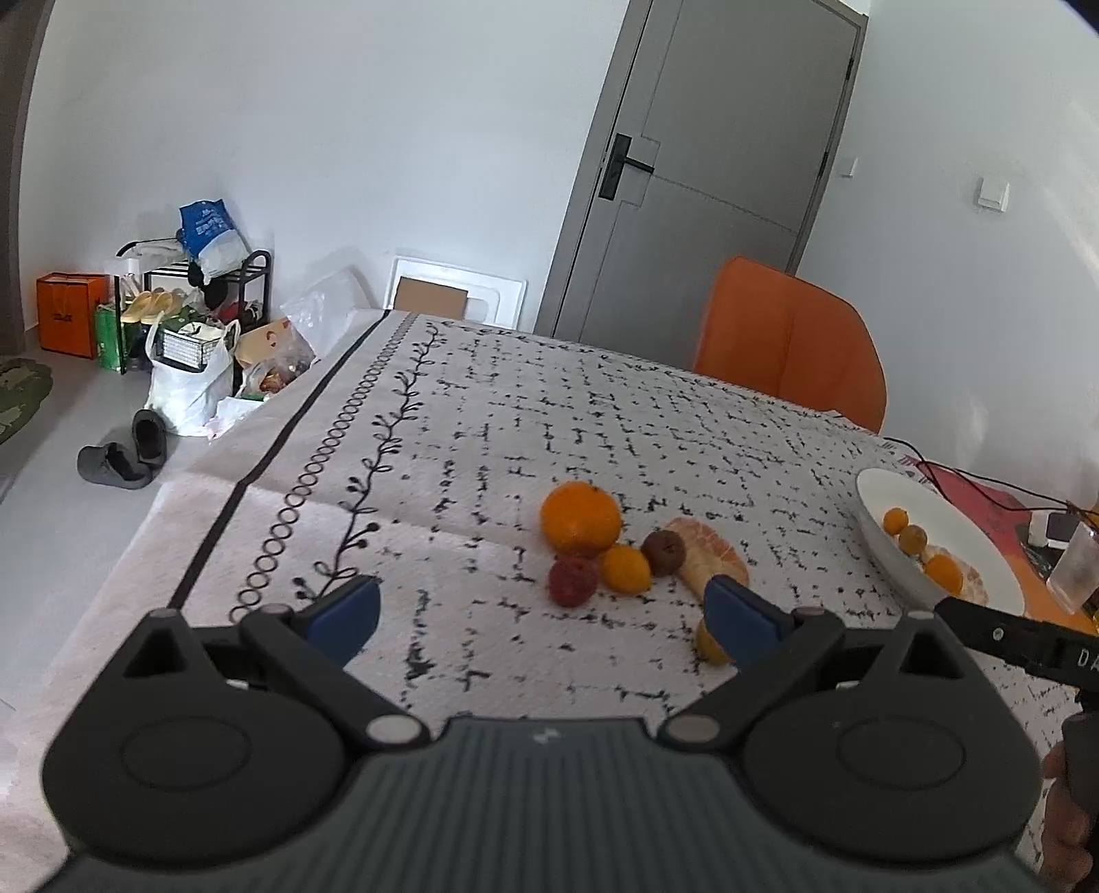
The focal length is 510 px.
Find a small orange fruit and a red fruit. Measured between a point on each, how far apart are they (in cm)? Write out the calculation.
Small orange fruit: pixel (582, 519), depth ≈ 26.2 cm
Red fruit: pixel (574, 578), depth ≈ 23.9 cm
Difference in the image plane ≈ 2.6 cm
Depth difference = 26.2 - 23.9 = 2.3 cm
Total distance = √(difference in the image plane² + depth difference²) = √(2.6² + 2.3²) = 3.5 cm
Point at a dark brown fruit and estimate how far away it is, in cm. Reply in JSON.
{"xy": [665, 550], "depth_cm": 27.1}
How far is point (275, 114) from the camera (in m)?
1.298
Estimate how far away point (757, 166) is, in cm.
150.3
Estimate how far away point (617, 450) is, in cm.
38.1
